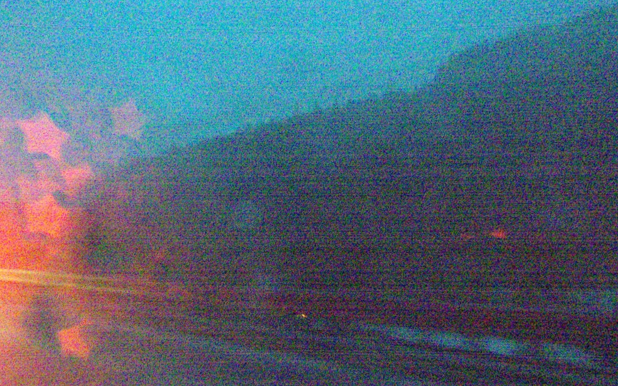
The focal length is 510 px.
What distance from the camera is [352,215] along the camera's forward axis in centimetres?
5641

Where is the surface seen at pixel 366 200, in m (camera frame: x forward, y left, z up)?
(58.87, -6.50, -0.90)

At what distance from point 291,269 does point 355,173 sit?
30656 millimetres

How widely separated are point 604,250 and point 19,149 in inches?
820

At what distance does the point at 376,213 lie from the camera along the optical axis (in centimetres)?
6004

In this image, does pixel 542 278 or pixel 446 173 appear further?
pixel 446 173

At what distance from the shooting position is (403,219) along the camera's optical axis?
53.7 metres

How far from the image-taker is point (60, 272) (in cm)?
1116

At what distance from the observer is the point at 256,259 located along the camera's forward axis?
31.5m

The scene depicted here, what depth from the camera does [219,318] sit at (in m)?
22.1

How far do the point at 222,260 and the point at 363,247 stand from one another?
39.4ft

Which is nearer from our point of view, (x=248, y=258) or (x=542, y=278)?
(x=542, y=278)

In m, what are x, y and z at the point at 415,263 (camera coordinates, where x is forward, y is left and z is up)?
(23.07, -4.74, -3.10)

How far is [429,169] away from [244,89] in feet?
187

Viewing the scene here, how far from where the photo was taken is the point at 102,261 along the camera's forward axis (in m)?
38.7

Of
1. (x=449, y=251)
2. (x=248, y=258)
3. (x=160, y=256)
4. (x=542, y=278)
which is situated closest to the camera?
(x=542, y=278)

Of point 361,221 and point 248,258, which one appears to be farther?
point 361,221

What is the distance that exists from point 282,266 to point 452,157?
1419 inches

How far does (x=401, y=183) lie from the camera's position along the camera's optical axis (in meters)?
56.5

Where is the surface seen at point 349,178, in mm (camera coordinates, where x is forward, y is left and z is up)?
(65776, -5134, 1698)

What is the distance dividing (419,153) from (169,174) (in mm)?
59084

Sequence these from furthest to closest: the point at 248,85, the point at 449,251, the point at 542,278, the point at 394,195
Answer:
1. the point at 394,195
2. the point at 449,251
3. the point at 542,278
4. the point at 248,85

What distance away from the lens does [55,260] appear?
10925 millimetres
